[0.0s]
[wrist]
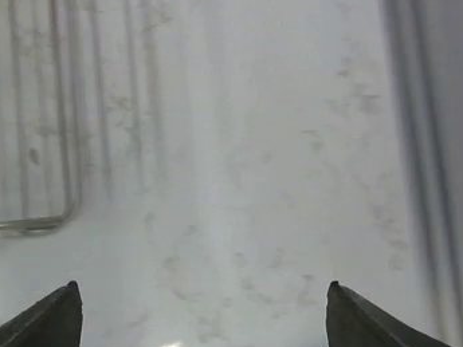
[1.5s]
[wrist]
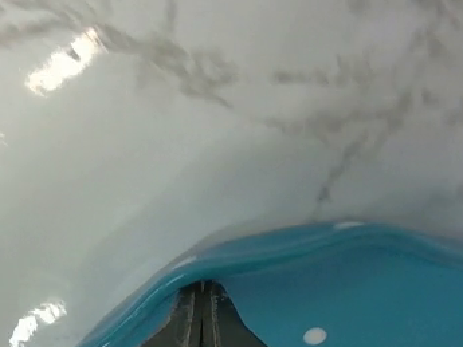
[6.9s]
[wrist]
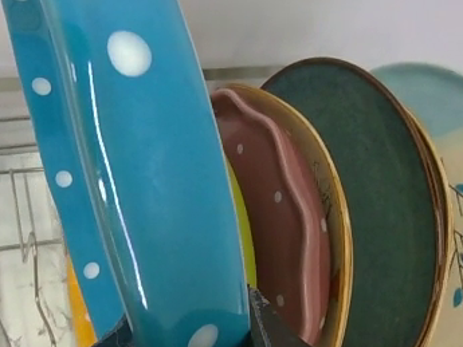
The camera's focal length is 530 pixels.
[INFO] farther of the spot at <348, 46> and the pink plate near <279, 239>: spot at <348, 46>
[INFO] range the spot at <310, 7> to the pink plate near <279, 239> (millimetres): 197
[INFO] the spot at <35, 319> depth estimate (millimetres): 371
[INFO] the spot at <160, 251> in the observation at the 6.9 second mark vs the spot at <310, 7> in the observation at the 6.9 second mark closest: spot at <160, 251> in the observation at the 6.9 second mark
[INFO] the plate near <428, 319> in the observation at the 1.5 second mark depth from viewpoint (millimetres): 174
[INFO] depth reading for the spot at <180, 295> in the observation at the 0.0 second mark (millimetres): 359
